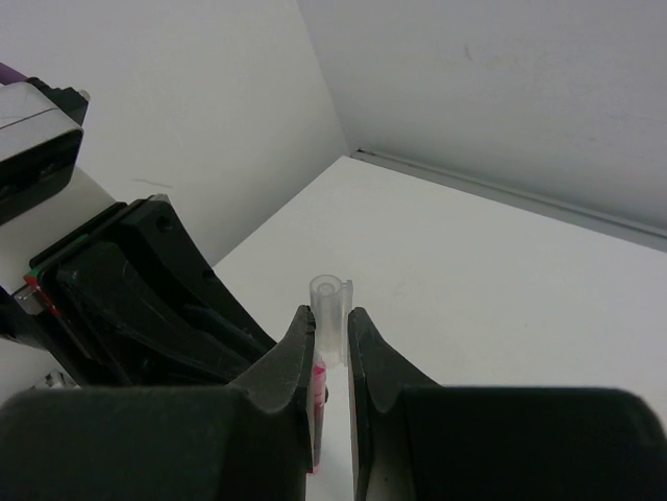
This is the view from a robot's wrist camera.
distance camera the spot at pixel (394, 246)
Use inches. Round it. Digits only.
26
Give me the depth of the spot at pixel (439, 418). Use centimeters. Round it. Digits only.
4
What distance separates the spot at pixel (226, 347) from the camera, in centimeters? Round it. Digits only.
19
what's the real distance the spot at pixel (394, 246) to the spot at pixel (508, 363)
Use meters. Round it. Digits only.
0.26
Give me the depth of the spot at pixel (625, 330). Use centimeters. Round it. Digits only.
46
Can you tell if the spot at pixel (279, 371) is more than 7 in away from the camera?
no
